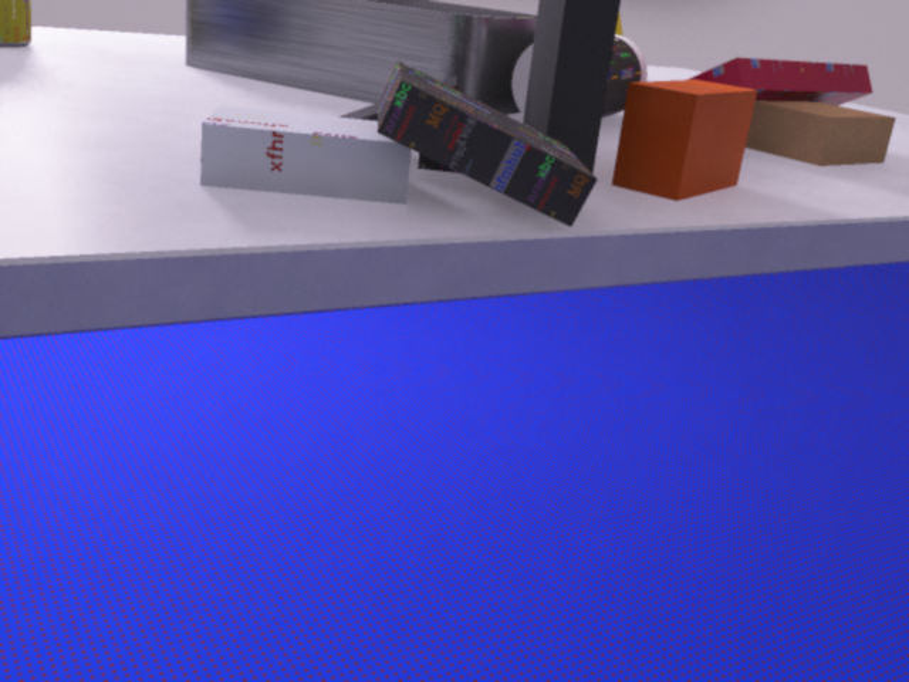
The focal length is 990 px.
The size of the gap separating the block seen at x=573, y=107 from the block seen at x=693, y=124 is 1.5 cm.
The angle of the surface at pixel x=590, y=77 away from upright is 0°.
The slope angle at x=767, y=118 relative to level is 90°.
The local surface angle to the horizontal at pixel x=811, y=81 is 62°.
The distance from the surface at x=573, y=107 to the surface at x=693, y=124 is 6.7 cm.
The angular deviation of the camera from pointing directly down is 69°.
